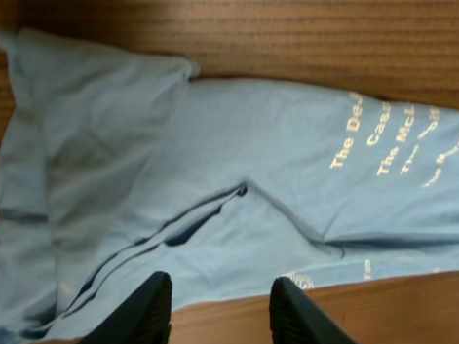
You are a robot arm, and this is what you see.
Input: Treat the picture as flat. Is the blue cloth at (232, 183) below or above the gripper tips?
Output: above
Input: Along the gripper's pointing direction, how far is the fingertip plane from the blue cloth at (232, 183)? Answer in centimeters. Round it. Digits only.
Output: 11
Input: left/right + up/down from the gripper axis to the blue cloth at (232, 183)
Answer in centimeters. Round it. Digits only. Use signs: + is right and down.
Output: [1, 2]
